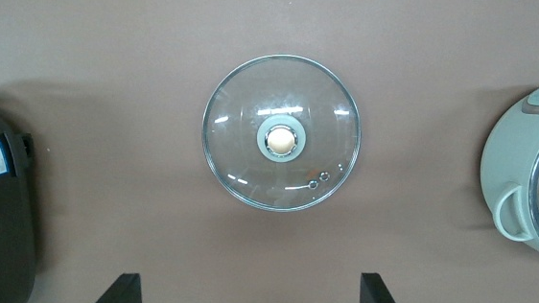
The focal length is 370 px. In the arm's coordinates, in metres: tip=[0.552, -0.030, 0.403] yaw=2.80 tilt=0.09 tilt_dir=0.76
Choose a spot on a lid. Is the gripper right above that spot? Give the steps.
Lid: pixel (282, 129)
Going straight down, the gripper lands at: (279, 140)
Error right in the picture ~ 0.005 m
Error up in the picture ~ 0.015 m
Picture right, in the arm's axes = (cos(yaw), sin(yaw)) = (cos(2.80), sin(2.80)) = (-0.942, 0.335)
Picture up, in the arm's axes = (-sin(yaw), cos(yaw)) = (-0.335, -0.942)
Move = error right * picture right + error up * picture up = 0.005 * (-0.942, 0.335) + 0.015 * (-0.335, -0.942) = (-0.010, -0.012) m
New position = tip + move = (0.552, -0.030) + (-0.010, -0.012) = (0.542, -0.042) m
Length of the move = sqrt((-0.010)**2 + (-0.012)**2) = 0.016 m
Lined up (within 0.02 m)? 0.016 < 0.02, so yes
